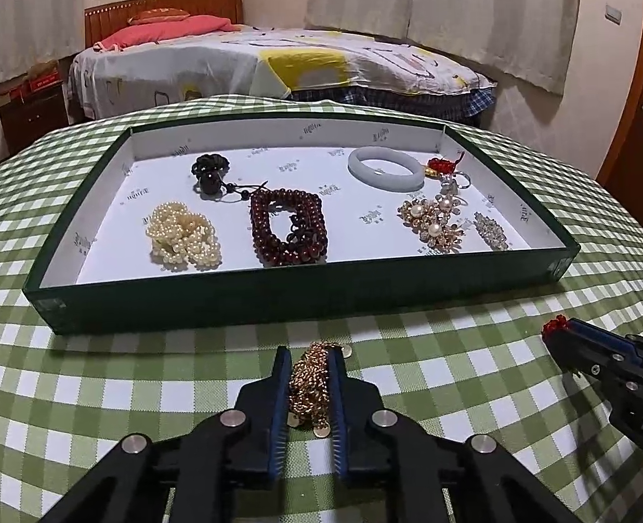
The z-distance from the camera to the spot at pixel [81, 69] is 1.204 metres.
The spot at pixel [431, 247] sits 0.201 metres from the camera.
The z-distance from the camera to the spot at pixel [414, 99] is 0.863 metres.
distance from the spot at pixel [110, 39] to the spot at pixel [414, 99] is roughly 1.915 metres
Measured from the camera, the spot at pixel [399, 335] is 0.149 metres away.
